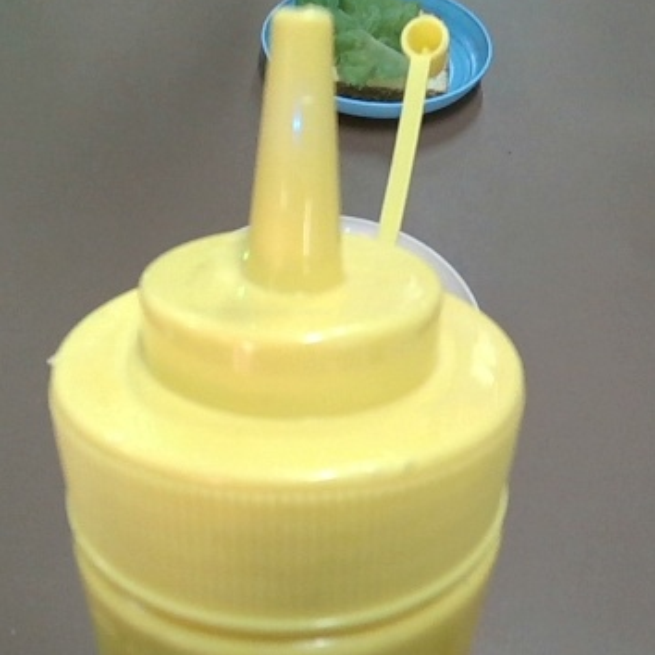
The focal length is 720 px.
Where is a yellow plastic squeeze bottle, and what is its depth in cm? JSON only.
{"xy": [287, 420], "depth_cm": 7.1}
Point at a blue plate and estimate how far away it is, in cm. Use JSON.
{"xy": [469, 36], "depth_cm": 63.2}
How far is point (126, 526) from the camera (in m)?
0.071
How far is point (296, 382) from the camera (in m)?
0.070
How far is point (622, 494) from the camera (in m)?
0.403
